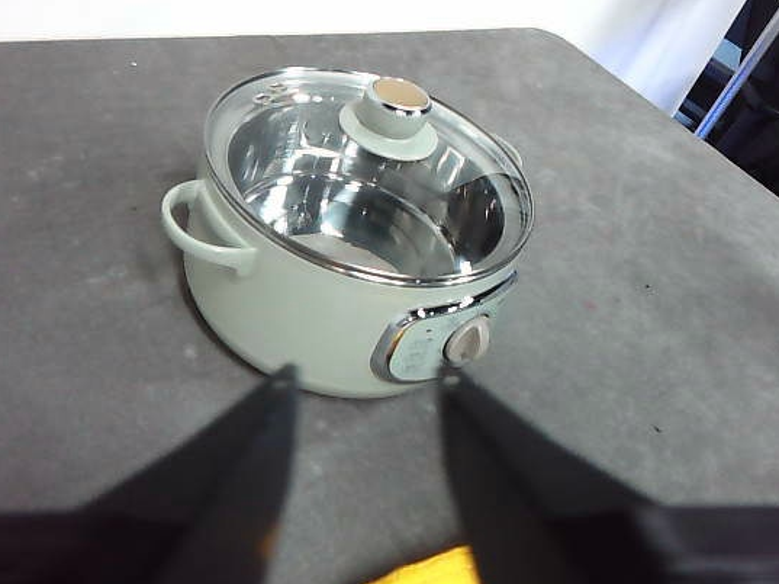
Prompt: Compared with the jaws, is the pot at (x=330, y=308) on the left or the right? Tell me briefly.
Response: Left, no doubt.

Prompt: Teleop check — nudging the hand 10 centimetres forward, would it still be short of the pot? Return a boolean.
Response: true

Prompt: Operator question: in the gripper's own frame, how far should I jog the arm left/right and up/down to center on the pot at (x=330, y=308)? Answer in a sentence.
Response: The gripper should go 2.3 centimetres left and 10.0 centimetres down.

